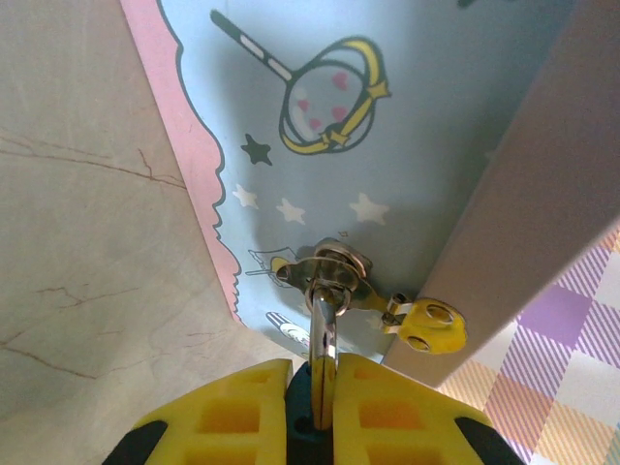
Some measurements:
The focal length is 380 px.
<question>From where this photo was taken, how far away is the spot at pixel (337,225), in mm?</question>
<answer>71 millimeters</answer>
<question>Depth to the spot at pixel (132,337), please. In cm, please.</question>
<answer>9.7 centimeters</answer>
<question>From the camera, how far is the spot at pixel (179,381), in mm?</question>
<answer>133 millimeters</answer>
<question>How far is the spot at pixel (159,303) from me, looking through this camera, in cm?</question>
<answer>10.3 centimeters</answer>
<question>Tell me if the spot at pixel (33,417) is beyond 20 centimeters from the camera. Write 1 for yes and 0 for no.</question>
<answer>0</answer>
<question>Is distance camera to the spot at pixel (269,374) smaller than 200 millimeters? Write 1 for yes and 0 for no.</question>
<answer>1</answer>
